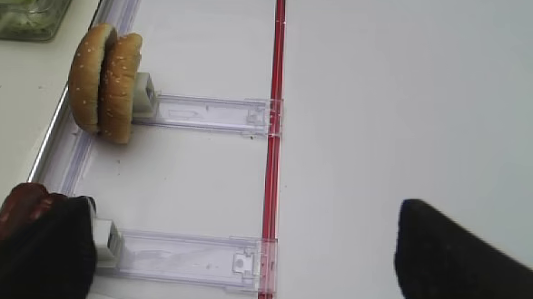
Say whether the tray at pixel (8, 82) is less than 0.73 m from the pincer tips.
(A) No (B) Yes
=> (B)
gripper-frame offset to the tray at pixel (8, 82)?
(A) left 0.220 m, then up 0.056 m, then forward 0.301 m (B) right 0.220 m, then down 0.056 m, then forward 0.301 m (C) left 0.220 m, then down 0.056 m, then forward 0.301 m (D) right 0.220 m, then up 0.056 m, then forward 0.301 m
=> (C)
